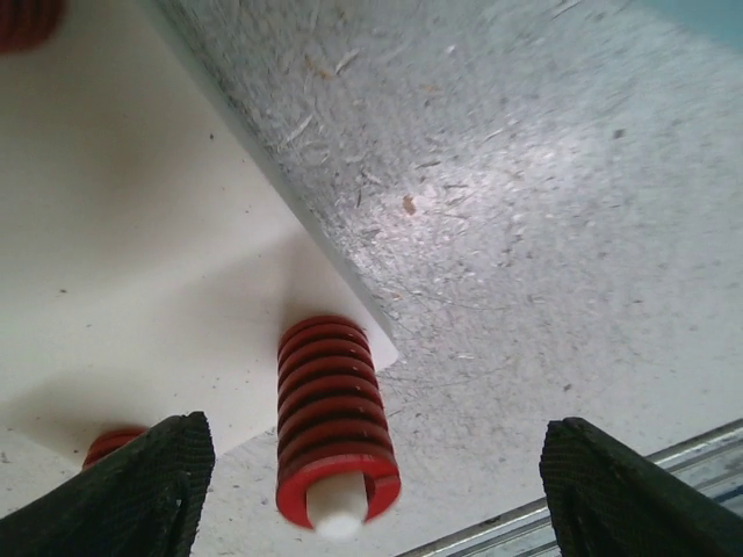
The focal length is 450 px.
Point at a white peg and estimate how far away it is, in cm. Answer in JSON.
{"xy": [339, 511], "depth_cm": 9.7}
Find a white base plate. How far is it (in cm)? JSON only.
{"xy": [141, 267], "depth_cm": 12.7}
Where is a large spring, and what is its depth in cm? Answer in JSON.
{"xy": [331, 412], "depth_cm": 11.4}
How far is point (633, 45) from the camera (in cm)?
12.7
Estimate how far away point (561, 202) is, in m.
0.150
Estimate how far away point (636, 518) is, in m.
0.062
